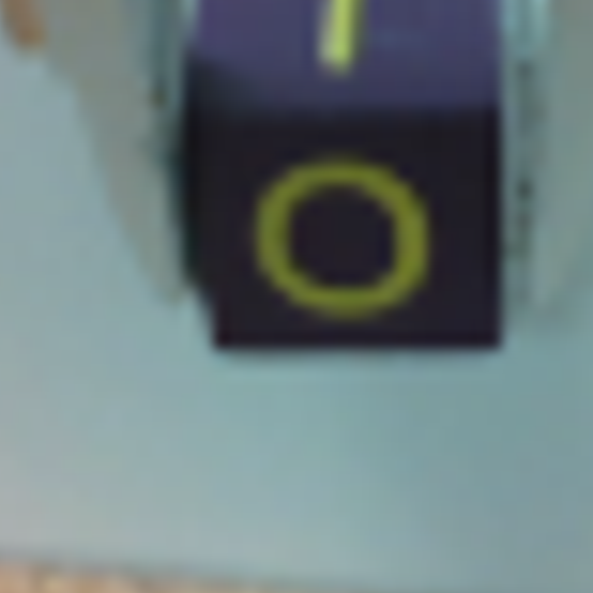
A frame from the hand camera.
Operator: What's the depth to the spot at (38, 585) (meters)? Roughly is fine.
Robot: 0.28 m
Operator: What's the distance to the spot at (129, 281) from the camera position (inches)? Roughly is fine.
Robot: 9 in
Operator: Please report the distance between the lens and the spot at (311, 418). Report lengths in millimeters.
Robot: 249 mm
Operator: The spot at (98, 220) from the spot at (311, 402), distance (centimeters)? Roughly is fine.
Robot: 4 cm
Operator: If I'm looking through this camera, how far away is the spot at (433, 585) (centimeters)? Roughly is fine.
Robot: 27 cm
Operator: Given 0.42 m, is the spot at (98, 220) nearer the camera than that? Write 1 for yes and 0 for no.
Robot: 1
